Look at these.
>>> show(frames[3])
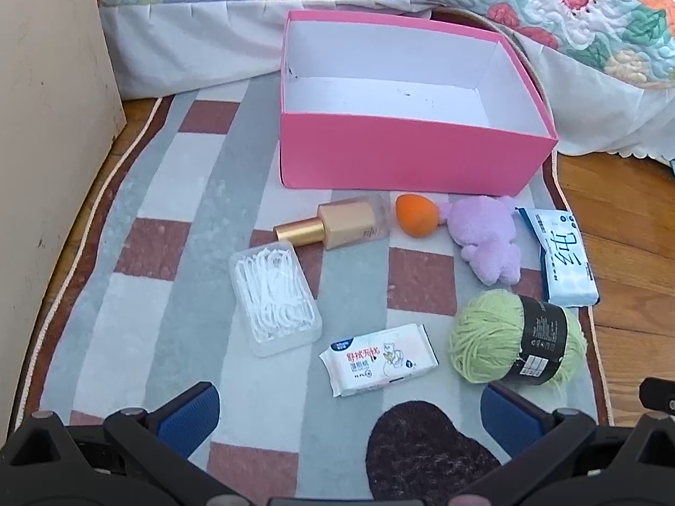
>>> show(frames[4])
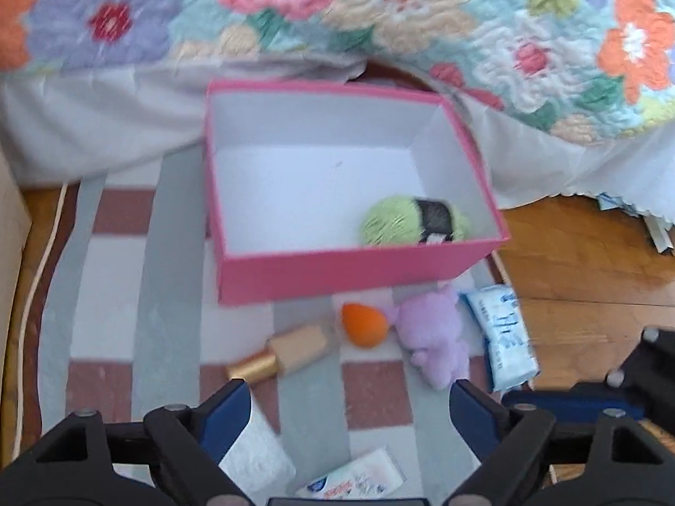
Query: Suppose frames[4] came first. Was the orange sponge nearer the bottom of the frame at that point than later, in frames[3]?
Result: yes
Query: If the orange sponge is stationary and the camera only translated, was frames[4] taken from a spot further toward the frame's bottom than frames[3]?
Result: no
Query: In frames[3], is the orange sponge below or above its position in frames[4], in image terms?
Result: above
